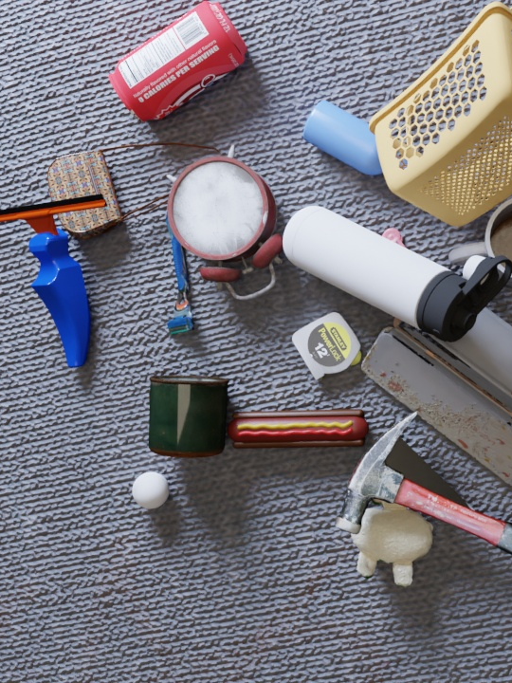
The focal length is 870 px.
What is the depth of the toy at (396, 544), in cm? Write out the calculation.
Opposite edges: (402, 506), (366, 577)
Physical size parallel to the image plane ≈ 8.4 cm
Size in pixels = √((402 − 366)² + (577 − 506)²) = 80 px
Distance = focal length × physical size ÷ size in pixels = 870 × 8.4 ÷ 80 = 91.3 cm
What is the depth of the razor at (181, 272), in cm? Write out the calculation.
Opposite edges: (173, 233), (173, 334)
Physical size parallel to the image plane ≈ 11.3 cm
Size in pixels = 334 − 233 = 101 px
Distance = focal length × physical size ÷ size in pixels = 870 × 11.3 ÷ 101 = 97.3 cm
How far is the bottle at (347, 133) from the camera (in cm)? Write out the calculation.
Opposite edges: (304, 126), (381, 169)
Physical size parallel to the image plane ≈ 9.4 cm
Size in pixels = √((381 − 304)² + (169 − 126)²) = 88 px
Distance = focal length × physical size ÷ size in pixels = 870 × 9.4 ÷ 88 = 92.9 cm
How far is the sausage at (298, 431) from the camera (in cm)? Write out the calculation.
Opposite edges: (228, 430), (368, 427)
Physical size parallel to the image plane ≈ 15.2 cm
Size in pixels = √((368 − 228)² + (430 − 427)²) = 140 px
Distance = focal length × physical size ÷ size in pixels = 870 × 15.2 ÷ 140 = 94.5 cm
